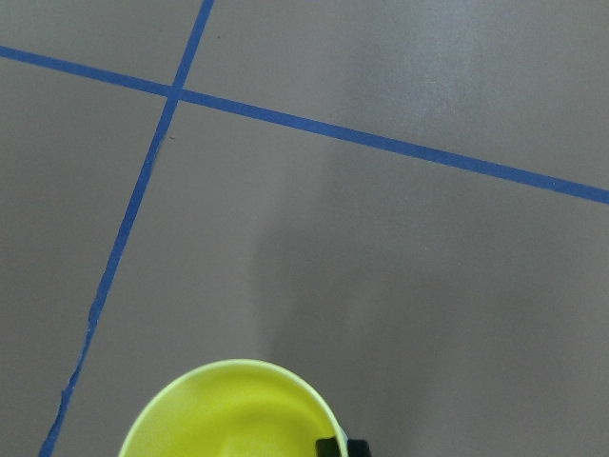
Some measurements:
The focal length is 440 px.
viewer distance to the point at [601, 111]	332 millimeters
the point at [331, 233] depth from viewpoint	341 millimeters
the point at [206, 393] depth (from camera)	188 millimeters
